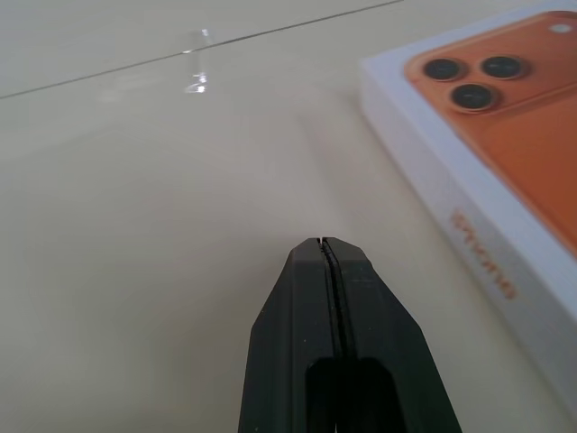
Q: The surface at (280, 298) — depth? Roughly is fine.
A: 3 inches.
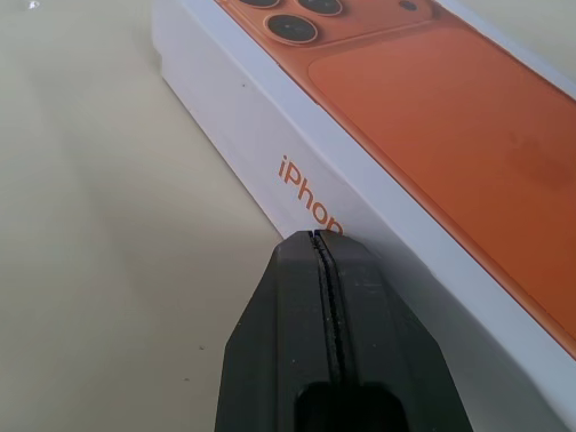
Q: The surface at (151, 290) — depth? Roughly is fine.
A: 4 inches.
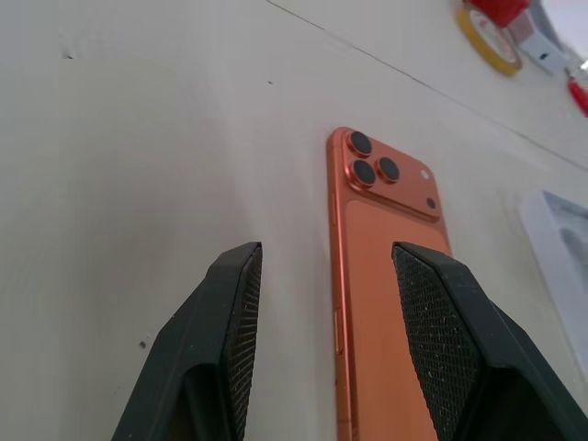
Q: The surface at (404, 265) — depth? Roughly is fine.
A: 4 inches.
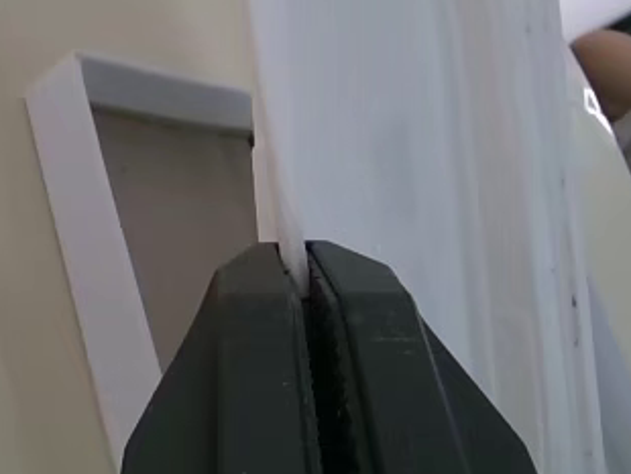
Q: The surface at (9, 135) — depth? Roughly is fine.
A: 7 inches.
